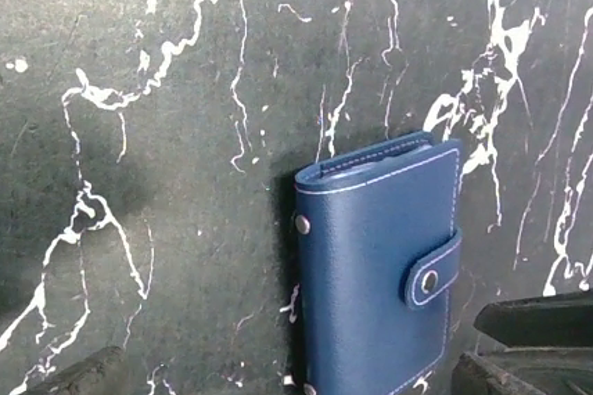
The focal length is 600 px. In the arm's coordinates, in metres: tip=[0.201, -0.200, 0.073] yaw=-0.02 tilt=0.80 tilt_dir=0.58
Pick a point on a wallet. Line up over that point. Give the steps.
Wallet: pixel (378, 193)
Spot straight below the gripper: (168, 277)
Gap right in the image ≈ 0.073 m
Gap up in the image ≈ 0.018 m
Image right, in the arm's axes = (cos(yaw), sin(yaw)) = (cos(-0.02), sin(-0.02)) = (1.000, -0.020)
Image up, in the arm's axes = (-sin(yaw), cos(yaw)) = (0.020, 1.000)
Move = gap right × image right + gap up × image up = 0.073 × (1.000, -0.020) + 0.018 × (0.020, 1.000) = (0.073, 0.017) m
New position = tip + move = (0.201, -0.200) + (0.073, 0.017) = (0.274, -0.183) m
Distance to move = √(0.073² + 0.017²) = 0.075 m
Lined up to begin with (within 0.02 m)? 0.075 ≥ 0.02, so no
